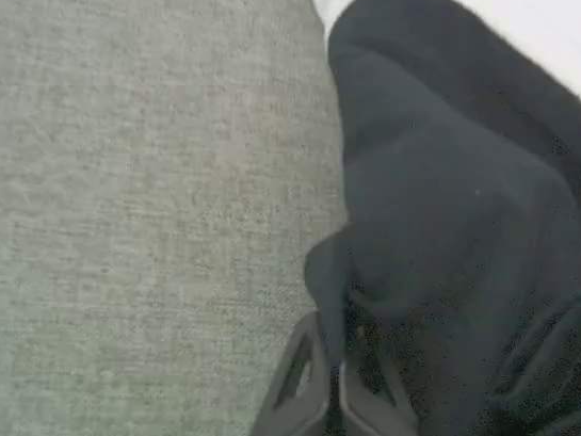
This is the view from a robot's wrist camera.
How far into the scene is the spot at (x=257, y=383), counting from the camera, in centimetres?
11.7 cm
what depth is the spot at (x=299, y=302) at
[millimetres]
125 mm
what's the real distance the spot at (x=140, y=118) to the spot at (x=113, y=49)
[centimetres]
2.2 cm
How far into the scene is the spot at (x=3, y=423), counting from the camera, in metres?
0.105 m
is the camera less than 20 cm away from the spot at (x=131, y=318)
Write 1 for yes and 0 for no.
1
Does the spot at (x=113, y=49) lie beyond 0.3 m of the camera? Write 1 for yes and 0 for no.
0
